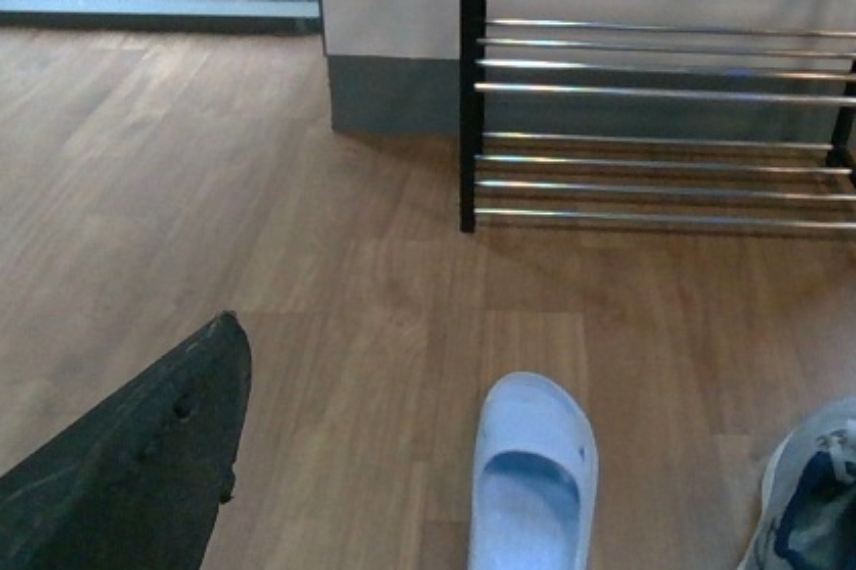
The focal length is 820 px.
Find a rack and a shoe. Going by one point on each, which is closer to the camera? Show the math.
Rack: pixel (521, 174), depth ≈ 107.6 cm
Shoe: pixel (534, 456), depth ≈ 63.4 cm
Comparison: 63.4 < 107.6
Closer: shoe
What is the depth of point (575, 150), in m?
1.140
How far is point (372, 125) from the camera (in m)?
1.159
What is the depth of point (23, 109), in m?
1.211
